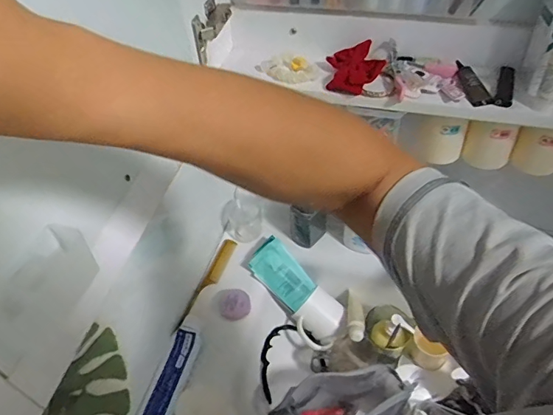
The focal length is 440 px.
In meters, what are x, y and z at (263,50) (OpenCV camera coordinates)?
(-0.020, -0.239, 0.679)

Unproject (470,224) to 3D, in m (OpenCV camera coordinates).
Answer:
(0.109, 0.009, 0.250)

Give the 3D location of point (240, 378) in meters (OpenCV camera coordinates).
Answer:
(-0.061, 0.285, 0.742)

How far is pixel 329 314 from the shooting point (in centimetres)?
83.6

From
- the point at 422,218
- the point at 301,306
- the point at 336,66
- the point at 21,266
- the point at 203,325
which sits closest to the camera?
the point at 422,218

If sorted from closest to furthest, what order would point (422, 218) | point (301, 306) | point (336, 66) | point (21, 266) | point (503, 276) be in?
point (503, 276)
point (422, 218)
point (21, 266)
point (336, 66)
point (301, 306)

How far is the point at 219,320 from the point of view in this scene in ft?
2.547

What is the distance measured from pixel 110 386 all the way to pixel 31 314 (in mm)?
231

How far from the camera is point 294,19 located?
628mm

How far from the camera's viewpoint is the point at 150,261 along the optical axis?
710 mm

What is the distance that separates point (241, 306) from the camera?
0.755m

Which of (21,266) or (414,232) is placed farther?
(21,266)

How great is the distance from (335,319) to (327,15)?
51.9 cm

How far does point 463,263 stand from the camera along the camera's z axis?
0.244 metres

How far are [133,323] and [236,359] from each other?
18.8 cm

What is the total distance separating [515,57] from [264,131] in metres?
0.483

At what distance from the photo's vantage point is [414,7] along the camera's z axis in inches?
22.64

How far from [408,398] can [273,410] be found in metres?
0.224

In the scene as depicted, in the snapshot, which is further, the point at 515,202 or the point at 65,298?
the point at 515,202

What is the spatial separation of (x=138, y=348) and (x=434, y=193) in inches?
21.91

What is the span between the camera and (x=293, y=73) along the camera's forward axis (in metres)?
0.611

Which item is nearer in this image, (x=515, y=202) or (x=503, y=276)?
(x=503, y=276)

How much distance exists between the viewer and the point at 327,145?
0.260 meters
